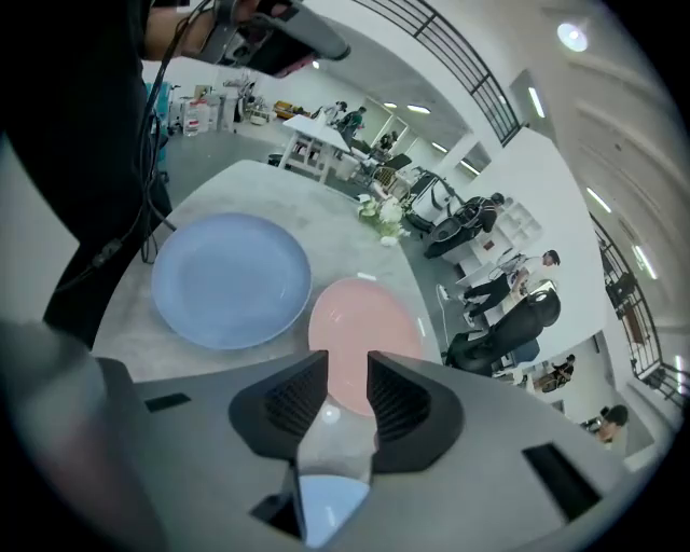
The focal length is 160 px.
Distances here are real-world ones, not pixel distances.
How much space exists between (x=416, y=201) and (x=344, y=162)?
1.600 metres

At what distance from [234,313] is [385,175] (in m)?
2.713

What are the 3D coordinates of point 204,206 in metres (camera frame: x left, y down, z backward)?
(0.325, -0.150, -0.290)

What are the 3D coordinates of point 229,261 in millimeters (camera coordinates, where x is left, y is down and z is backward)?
(210, -18, -258)

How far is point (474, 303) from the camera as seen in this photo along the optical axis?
2548 mm

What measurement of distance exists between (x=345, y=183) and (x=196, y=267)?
300.3 centimetres

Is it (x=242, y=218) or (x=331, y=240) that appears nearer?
(x=242, y=218)

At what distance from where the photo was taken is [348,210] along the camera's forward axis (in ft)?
1.854

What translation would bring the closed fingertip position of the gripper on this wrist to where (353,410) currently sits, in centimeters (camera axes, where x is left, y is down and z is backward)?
(-2.0, 15.9, -9.4)

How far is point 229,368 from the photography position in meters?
0.176

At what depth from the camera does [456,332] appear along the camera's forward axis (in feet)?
6.028

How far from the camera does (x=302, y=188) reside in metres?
0.512

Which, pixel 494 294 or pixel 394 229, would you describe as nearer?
pixel 394 229

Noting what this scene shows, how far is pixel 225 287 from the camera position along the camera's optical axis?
0.763ft

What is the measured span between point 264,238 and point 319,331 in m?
0.213

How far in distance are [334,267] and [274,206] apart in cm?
23.6

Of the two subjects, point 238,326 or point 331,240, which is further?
point 331,240

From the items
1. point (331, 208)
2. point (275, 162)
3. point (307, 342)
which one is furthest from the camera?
point (275, 162)

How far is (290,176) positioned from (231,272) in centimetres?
44.2

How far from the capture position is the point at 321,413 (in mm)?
198

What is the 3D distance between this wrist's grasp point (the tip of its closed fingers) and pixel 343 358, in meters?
0.190

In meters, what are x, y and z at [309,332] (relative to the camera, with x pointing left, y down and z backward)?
(0.054, 0.097, -0.243)

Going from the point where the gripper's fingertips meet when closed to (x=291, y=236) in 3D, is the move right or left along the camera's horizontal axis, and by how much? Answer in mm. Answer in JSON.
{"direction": "left", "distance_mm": 97}

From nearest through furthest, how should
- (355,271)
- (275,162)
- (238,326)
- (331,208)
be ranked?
(238,326) < (355,271) < (331,208) < (275,162)

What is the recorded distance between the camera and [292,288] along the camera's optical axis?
0.282 metres

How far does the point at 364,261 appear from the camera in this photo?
0.446m

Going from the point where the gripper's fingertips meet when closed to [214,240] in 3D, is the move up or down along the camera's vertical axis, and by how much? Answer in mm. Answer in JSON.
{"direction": "up", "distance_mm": 111}
